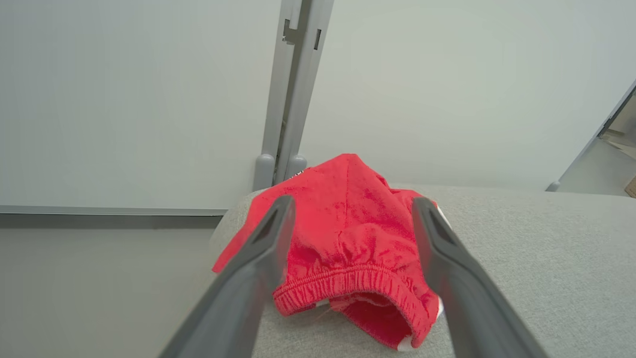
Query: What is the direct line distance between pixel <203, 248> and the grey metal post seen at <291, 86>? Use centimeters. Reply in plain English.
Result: The straight-line distance between pixel <203, 248> and the grey metal post seen at <291, 86> is 41.5 cm.
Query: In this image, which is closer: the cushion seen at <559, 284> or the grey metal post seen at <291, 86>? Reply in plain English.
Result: In the depth comparison of the cushion seen at <559, 284> and the grey metal post seen at <291, 86>, the closer one is the cushion.
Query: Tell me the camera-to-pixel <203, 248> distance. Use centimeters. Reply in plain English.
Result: Pixel <203, 248> lies at roughly 69.3 cm from the camera.
